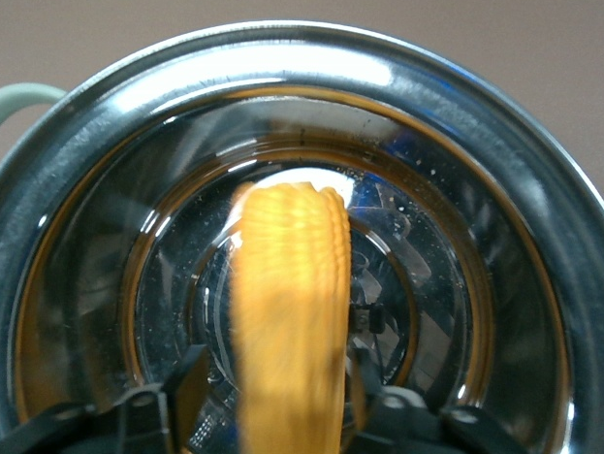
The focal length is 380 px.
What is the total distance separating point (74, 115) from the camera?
129 mm

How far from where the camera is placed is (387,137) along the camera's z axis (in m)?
0.152

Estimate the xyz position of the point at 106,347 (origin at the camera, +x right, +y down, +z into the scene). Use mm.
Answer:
(-100, 61, 190)

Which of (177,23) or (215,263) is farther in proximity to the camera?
(177,23)

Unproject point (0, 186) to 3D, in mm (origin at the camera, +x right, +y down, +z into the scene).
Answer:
(-103, -14, 128)

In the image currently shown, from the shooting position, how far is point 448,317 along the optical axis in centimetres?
19.5

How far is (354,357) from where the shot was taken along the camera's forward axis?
0.471 feet

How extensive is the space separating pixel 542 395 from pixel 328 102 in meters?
0.135

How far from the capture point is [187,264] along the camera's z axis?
21.1 centimetres

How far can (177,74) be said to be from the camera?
0.129 metres

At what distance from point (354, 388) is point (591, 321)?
7.9 cm

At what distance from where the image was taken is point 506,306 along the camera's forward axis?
0.161m

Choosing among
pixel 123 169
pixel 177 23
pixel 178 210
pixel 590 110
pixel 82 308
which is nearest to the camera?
pixel 123 169

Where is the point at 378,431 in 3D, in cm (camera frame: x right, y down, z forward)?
(2.0, 5.4, 9.7)

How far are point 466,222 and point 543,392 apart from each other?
7.2 centimetres

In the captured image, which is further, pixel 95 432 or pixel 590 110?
pixel 590 110

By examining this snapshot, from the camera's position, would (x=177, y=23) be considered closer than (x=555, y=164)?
No

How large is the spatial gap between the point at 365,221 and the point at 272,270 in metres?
0.070

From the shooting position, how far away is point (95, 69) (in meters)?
0.282

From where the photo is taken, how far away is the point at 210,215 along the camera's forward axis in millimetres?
205

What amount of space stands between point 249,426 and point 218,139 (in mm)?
124

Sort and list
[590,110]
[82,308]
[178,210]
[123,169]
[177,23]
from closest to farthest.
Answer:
1. [123,169]
2. [82,308]
3. [178,210]
4. [590,110]
5. [177,23]

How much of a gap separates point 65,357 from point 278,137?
0.139 metres
